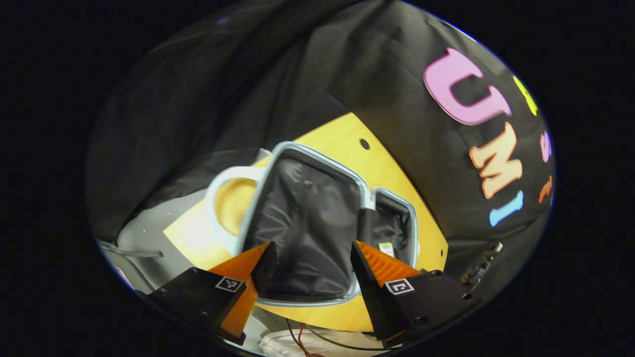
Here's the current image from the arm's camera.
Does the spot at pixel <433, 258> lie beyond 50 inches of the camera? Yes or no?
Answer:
no
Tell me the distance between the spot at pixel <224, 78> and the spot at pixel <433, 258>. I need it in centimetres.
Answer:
approximately 122.1 centimetres
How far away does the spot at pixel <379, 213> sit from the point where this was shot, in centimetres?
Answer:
approximately 41.8 centimetres
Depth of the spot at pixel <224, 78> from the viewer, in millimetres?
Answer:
approximately 339 millimetres
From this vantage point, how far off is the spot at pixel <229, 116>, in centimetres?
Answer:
approximately 53.8 centimetres
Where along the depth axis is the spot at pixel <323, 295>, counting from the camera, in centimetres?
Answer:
approximately 20.3 centimetres
